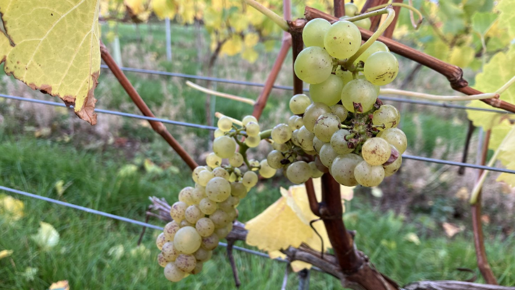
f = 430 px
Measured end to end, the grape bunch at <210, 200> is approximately 3.5 inches.
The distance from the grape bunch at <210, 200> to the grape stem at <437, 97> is 4.5 inches.
